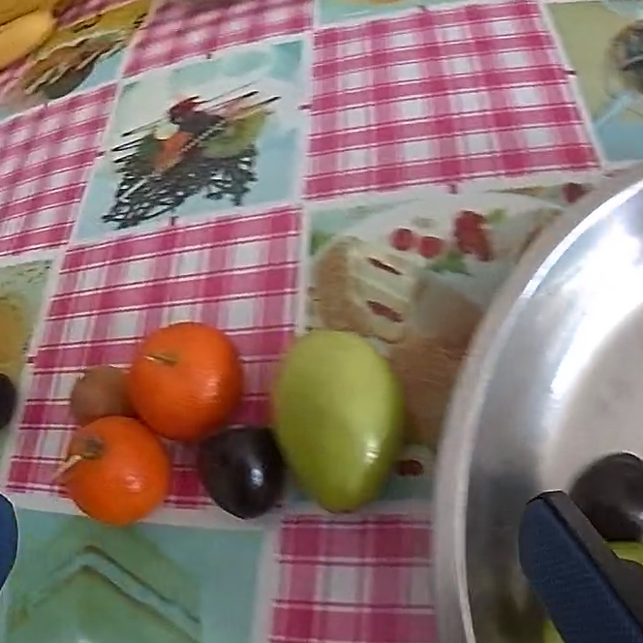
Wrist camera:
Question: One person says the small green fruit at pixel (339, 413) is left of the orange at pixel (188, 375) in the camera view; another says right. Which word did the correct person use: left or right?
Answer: right

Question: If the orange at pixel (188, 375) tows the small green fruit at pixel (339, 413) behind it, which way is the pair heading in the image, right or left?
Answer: left

